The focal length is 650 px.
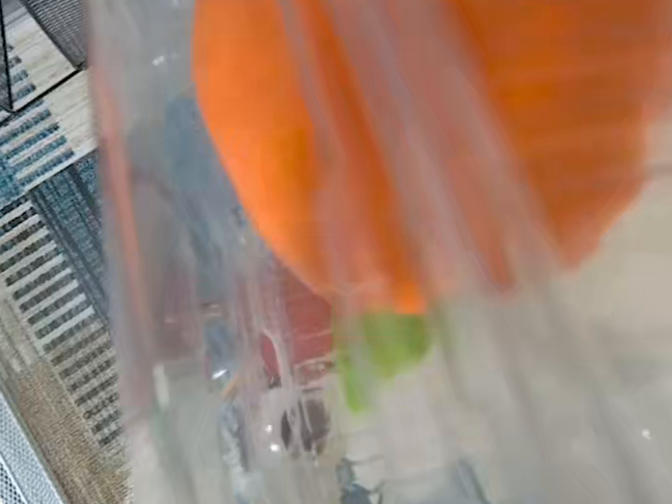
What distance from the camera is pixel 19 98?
0.631m

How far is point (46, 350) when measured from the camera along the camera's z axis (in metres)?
0.646

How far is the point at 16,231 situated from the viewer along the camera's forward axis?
64.1 cm

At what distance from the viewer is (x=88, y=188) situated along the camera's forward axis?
65.3 centimetres
